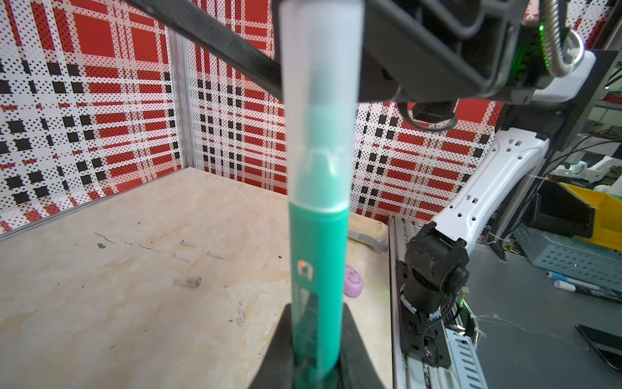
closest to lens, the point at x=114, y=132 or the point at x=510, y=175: The point at x=510, y=175.
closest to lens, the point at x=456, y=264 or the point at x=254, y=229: The point at x=456, y=264.
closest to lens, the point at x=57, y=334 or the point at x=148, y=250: The point at x=57, y=334.
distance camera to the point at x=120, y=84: 56 cm.
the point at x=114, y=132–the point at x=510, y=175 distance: 87 cm.
